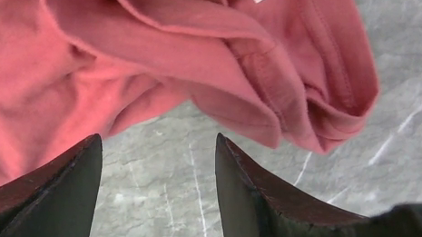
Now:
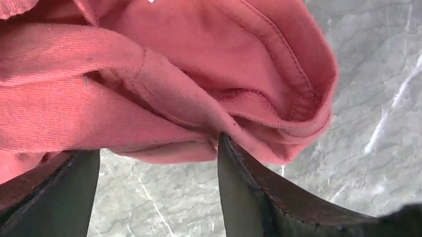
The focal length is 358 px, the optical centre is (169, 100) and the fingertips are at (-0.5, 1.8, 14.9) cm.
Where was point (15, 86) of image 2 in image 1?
[167, 32]
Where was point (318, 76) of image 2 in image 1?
[360, 92]
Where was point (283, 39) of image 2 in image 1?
[340, 58]
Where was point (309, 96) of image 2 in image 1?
[349, 107]
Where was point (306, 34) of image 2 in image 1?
[361, 56]
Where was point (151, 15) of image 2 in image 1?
[251, 13]
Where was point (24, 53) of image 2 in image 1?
[173, 11]
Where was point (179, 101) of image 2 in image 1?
[286, 82]
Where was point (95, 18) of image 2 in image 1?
[227, 2]
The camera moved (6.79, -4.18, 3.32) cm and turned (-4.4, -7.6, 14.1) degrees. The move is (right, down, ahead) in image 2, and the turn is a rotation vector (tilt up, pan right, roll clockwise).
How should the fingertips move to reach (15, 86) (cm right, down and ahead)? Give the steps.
Match in image 1: (167, 32)
Lens distortion: small
With the camera's turn undone = (167, 32) rotated by (4.4, 7.6, -14.1) degrees = (194, 0)
Disparity in x = 194 - 15 = 179 px
Pixels from centre = 194 - 169 = 25 px
Depth = (focal length * move right - pixels from centre * move ahead) / disparity = (358 * 6.79 - 25 * 3.32) / 179 = (2430.82 - 83) / 179 = 2347.82 / 179 = 13.1 cm
Right of the camera = (x - centre x) * depth / focal length = (15 - 169) * 13.1 / 358 = -5.6 cm
Down from the camera = (y - centre y) * depth / focal length = (86 - 100) * 13.1 / 358 = -0.5 cm
From the fingertips = (right, down, depth) - fingertips = (-5.6, -0.5, 13.1) - (-0.5, 1.8, 14.9) = (-5.1, -2.3, -1.8) cm
Between the fingers? no
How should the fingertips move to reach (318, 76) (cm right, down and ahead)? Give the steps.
Match in image 1: (360, 92)
Lens distortion: small
With the camera's turn undone = (360, 92) rotated by (4.4, 7.6, -14.1) degrees = (416, 6)
Disparity in x = 416 - 318 = 98 px
Pixels from centre = 416 - 169 = 247 px
Depth = (focal length * move right - pixels from centre * move ahead) / disparity = (358 * 6.79 - 247 * 3.32) / 98 = (2430.82 - 820.04) / 98 = 1610.78 / 98 = 16.4 cm
Right of the camera = (x - centre x) * depth / focal length = (318 - 169) * 16.4 / 358 = 6.8 cm
Down from the camera = (y - centre y) * depth / focal length = (76 - 100) * 16.4 / 358 = -1.1 cm
From the fingertips = (right, down, depth) - fingertips = (6.8, -1.1, 16.4) - (-0.5, 1.8, 14.9) = (7.3, -2.9, 1.5) cm
Between the fingers? no
